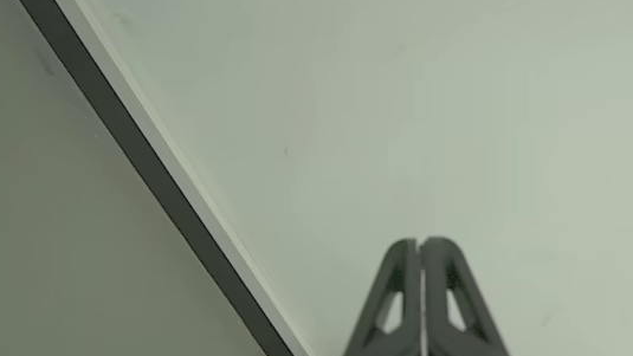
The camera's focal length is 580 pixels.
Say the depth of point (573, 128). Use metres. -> Maybe 0.608 m.
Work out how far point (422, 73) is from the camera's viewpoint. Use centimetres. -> Around 61.9 cm.
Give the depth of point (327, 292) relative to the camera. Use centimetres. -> About 81.3 cm from the camera.
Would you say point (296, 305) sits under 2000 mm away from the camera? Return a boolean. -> True
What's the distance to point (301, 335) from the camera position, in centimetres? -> About 86.8 cm from the camera.
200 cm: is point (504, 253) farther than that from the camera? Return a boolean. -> False
